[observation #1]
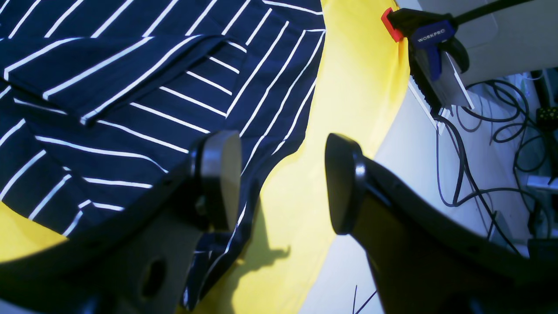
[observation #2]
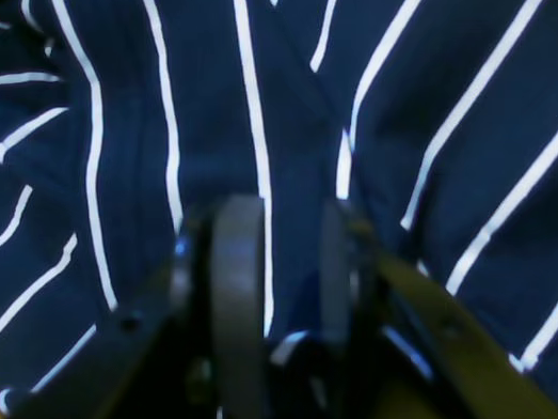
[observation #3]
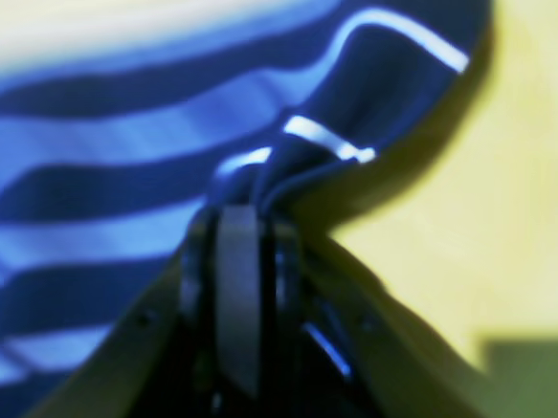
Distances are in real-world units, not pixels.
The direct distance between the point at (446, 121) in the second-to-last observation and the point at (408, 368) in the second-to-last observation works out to 9.4 cm.
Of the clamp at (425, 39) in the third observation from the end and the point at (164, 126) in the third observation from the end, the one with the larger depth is the clamp at (425, 39) in the third observation from the end.
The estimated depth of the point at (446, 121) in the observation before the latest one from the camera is 15.9 cm.
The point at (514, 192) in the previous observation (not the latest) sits 14.8 cm from the camera.
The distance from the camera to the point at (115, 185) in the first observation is 21.2 cm.
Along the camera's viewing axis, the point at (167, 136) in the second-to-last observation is 17.7 cm out.
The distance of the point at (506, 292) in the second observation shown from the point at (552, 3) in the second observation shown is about 7.3 cm.
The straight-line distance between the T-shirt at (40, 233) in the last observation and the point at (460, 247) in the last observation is 10.9 cm.
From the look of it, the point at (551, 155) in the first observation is 86.8 cm from the camera.
